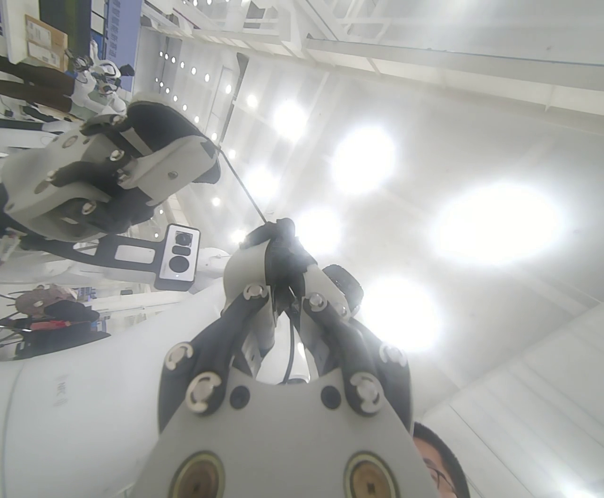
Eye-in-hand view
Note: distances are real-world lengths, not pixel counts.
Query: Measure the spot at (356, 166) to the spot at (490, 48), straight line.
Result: 2.09 m.
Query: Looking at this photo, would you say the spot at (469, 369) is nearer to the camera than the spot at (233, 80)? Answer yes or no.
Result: Yes.
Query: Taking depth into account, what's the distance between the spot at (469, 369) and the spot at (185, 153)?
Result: 5.17 m.
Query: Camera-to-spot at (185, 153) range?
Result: 0.12 m.
